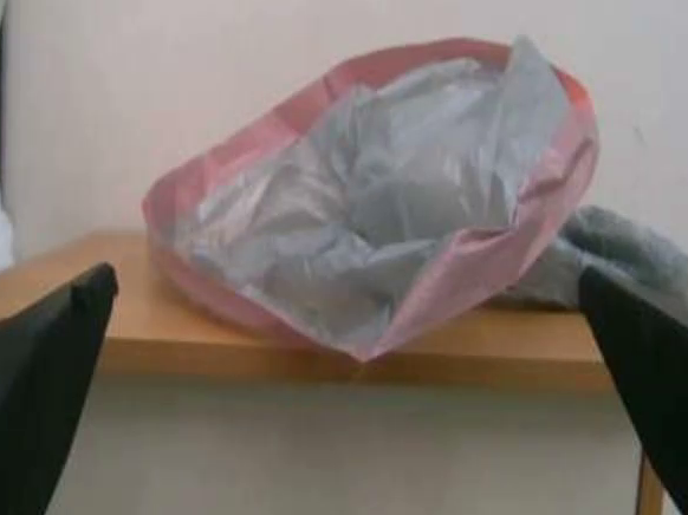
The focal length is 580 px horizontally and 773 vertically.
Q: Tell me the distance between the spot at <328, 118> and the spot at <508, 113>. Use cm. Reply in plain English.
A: The spot at <508, 113> lies at a distance from the spot at <328, 118> of about 14.6 centimetres.
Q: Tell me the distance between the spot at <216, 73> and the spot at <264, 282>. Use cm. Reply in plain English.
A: The spot at <264, 282> lies at a distance from the spot at <216, 73> of about 33.8 centimetres.
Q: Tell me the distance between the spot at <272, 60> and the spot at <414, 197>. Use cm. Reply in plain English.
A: The spot at <414, 197> lies at a distance from the spot at <272, 60> of about 34.5 centimetres.
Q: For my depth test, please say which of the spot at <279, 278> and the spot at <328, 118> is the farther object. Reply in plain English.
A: Given the spot at <279, 278> and the spot at <328, 118>, the farther one from the lens is the spot at <328, 118>.
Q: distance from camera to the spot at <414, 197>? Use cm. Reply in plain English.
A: The picture puts the spot at <414, 197> at a depth of 27.4 centimetres.
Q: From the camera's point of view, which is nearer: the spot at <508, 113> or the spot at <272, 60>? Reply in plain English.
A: In this photo, of the spot at <508, 113> and the spot at <272, 60>, the one closer to the camera is the spot at <508, 113>.
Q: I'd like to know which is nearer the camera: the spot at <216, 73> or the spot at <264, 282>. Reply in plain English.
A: Of the spot at <216, 73> and the spot at <264, 282>, the lower depth value goes to the spot at <264, 282>.
